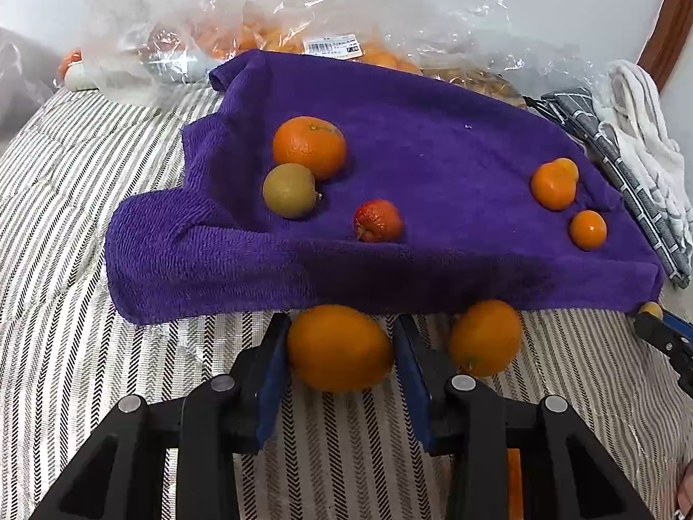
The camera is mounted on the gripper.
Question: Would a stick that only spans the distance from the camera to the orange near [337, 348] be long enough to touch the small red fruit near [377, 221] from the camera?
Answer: no

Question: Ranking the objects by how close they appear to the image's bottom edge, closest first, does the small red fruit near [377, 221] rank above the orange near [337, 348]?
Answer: no

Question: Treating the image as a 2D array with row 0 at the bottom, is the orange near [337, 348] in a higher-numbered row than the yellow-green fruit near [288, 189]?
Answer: no

